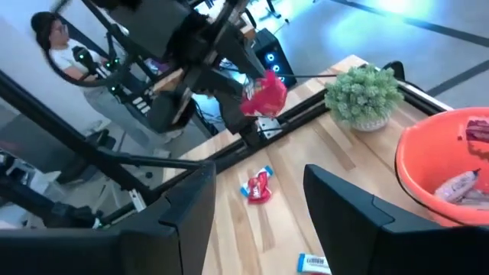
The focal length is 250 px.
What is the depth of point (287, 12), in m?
3.827
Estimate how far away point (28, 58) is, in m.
2.714
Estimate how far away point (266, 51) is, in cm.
219.2
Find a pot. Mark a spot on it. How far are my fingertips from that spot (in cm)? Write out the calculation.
Where the fingertips would meet: at (267, 178), depth ≈ 10.9 cm
Pot: at (371, 124), depth ≈ 52.6 cm
Ahead = object depth − fingertip depth = 52.6 − 10.9 = 41.7 cm
Right of the fingertips ≈ 26.2 cm
Down from the fingertips ≈ -4.1 cm
Distance = √(ahead² + right² + down²) = √(41.7² + 26.2² + (-4.1)²) = 49.4 cm
